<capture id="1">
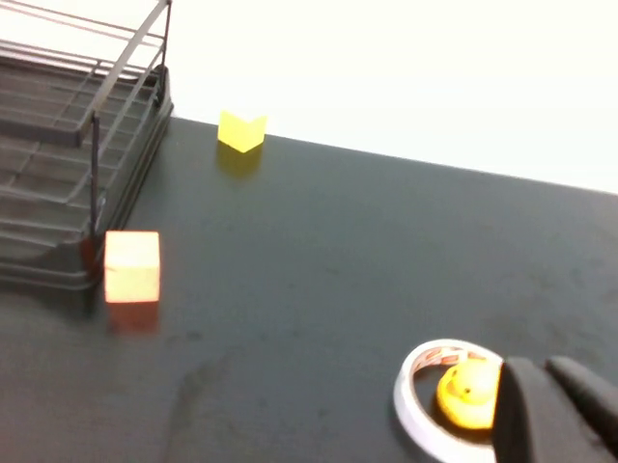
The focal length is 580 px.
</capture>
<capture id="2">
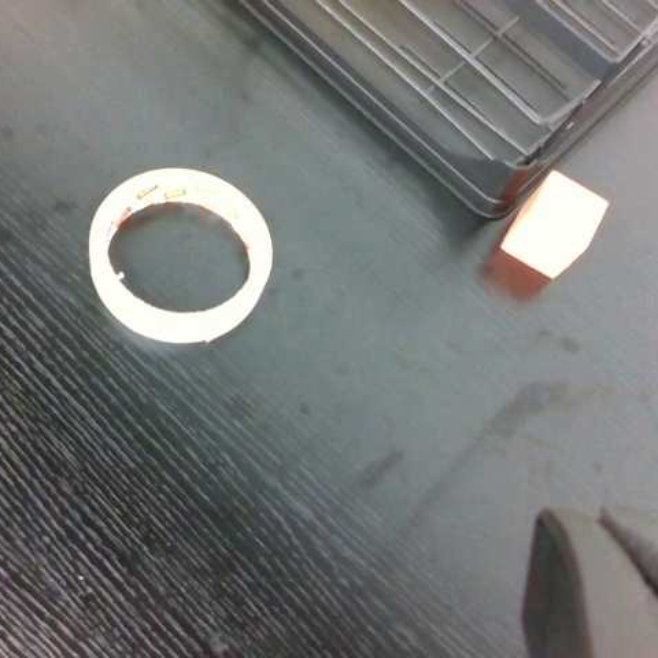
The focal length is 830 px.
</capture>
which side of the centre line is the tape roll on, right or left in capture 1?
Right
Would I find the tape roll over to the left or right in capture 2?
Left
